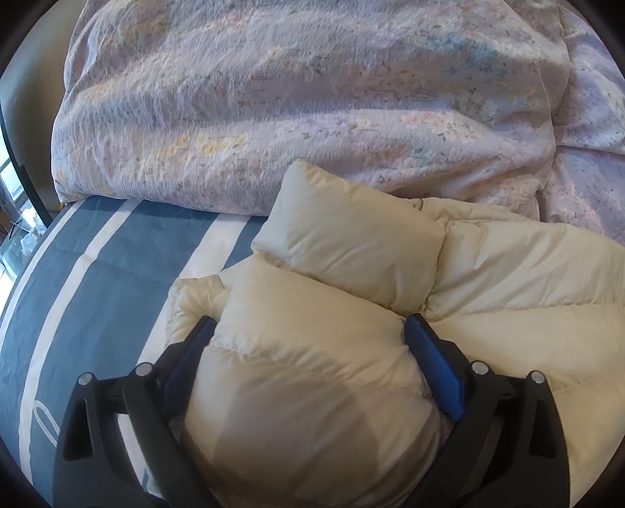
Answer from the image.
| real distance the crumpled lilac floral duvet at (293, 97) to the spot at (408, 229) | 108 millimeters |
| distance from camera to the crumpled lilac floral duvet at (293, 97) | 129 millimeters |
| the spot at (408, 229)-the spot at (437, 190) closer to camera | the spot at (408, 229) |
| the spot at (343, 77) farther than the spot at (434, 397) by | 46 millimeters |
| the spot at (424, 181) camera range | 134 millimeters |
